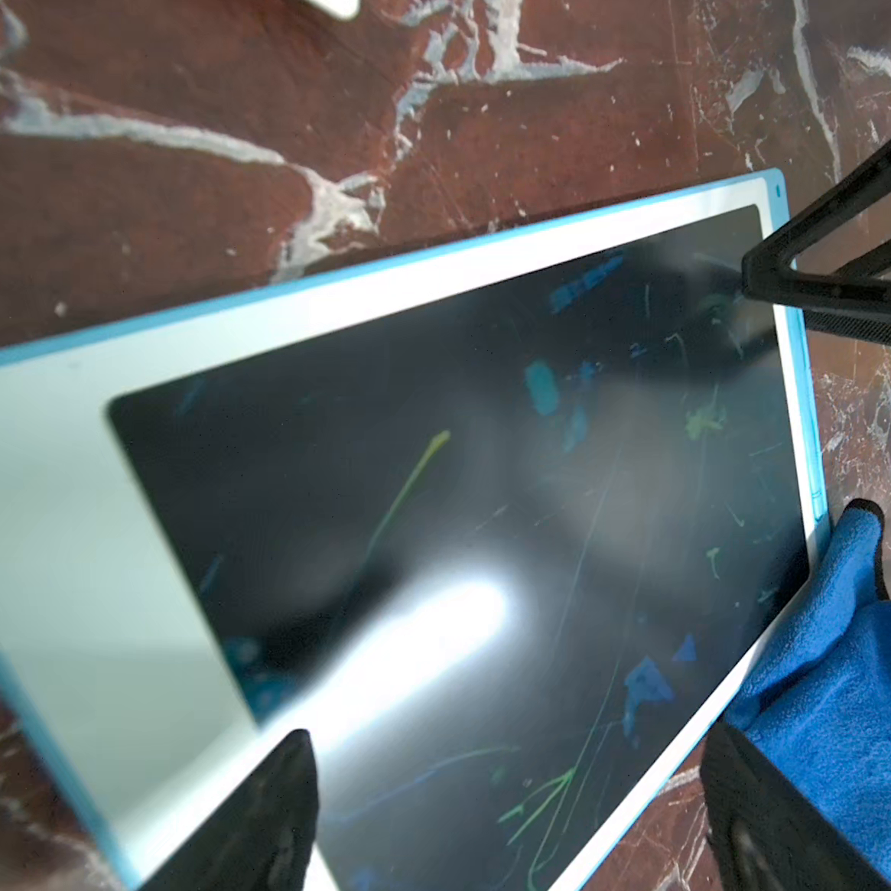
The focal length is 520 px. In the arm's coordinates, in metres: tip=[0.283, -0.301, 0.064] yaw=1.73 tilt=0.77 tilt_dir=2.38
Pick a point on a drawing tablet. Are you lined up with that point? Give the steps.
Drawing tablet: pixel (423, 505)
Where the gripper would land, going straight down: (403, 663)
Offset right in the picture ≈ 0.006 m
Offset up in the picture ≈ 0.038 m
Picture right, in the arm's axes = (cos(yaw), sin(yaw)) = (cos(1.73), sin(1.73)) = (-0.159, 0.987)
Picture up, in the arm's axes = (-sin(yaw), cos(yaw)) = (-0.987, -0.159)
Move = offset right · picture right + offset up · picture up = 0.006 · (-0.159, 0.987) + 0.038 · (-0.987, -0.159) = (-0.038, 0.000) m
Goal = tip + move = (0.283, -0.301) + (-0.038, 0.000) = (0.245, -0.301) m
Length of the move = √((-0.038)² + 0.000²) = 0.038 m
Lined up (within 0.02 m)? 0.038 ≥ 0.02, so no
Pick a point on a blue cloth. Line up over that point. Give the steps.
Blue cloth: pixel (856, 696)
Where the gripper would land, going straight down: (403, 663)
Offset right in the picture ≈ 0.200 m
Offset up in the picture ≈ -0.054 m
Picture right, in the arm's axes = (cos(yaw), sin(yaw)) = (cos(1.73), sin(1.73)) = (-0.159, 0.987)
Picture up, in the arm's axes = (-sin(yaw), cos(yaw)) = (-0.987, -0.159)
Move = offset right · picture right + offset up · picture up = 0.200 · (-0.159, 0.987) + (-0.054) · (-0.987, -0.159) = (0.021, 0.206) m
Goal = tip + move = (0.283, -0.301) + (0.021, 0.206) = (0.304, -0.095) m
Length of the move = √(0.021² + 0.206²) = 0.207 m
Lined up to begin with (within 0.02 m)? 0.207 ≥ 0.02, so no
